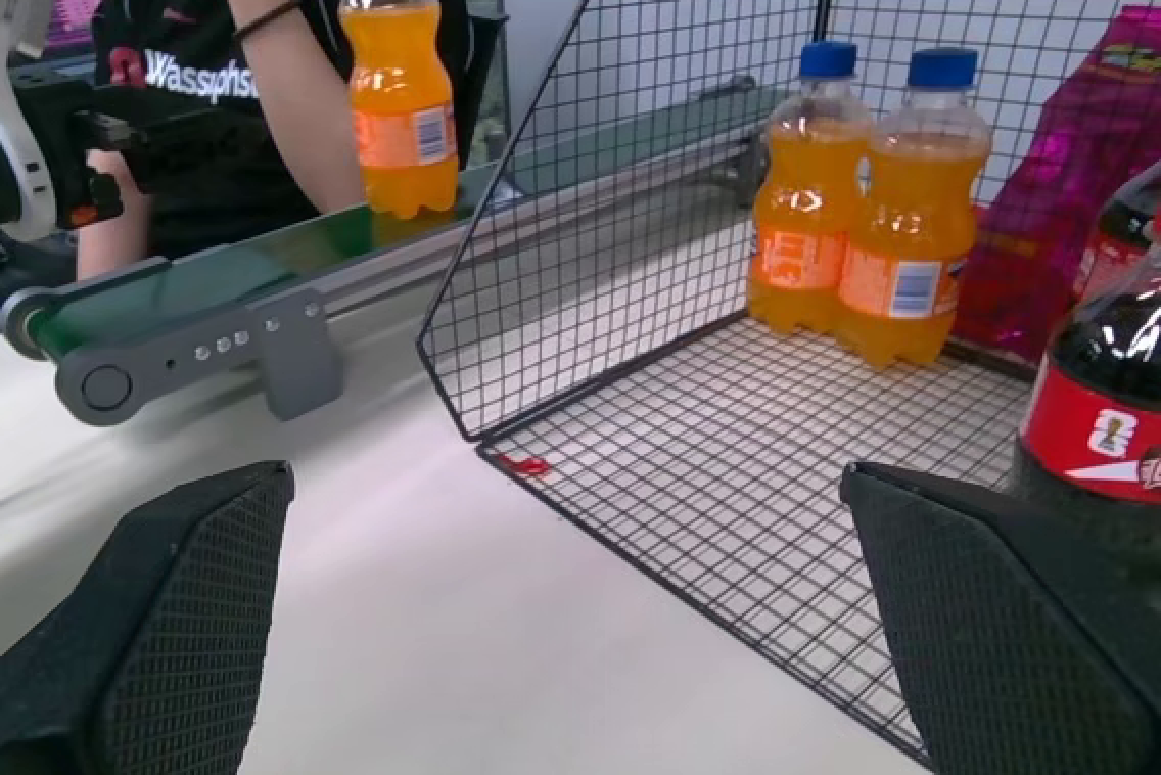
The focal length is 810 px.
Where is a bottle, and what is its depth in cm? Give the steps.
Position in the image: (912, 230)
Opposite edges: (884, 364), (953, 47)
Apparent span = √((953 − 884)² + (364 − 47)²) = 324 px
Actual span ≈ 15.8 cm
Depth = focal length × actual span / apparent span = 810 × 15.8 / 324 = 39.5 cm
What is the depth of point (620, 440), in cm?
41.4
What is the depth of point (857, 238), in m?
0.427
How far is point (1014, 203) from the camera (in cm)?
45.1
